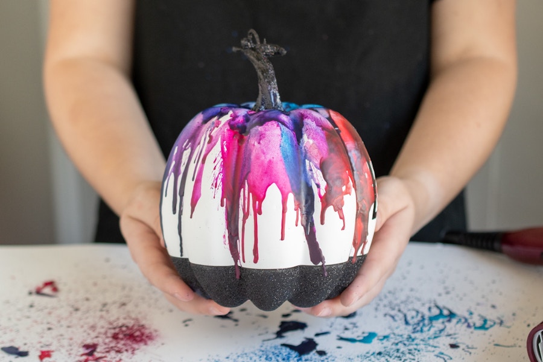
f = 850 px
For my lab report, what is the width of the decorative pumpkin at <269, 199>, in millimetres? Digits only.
178
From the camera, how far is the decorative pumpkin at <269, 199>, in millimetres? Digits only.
683
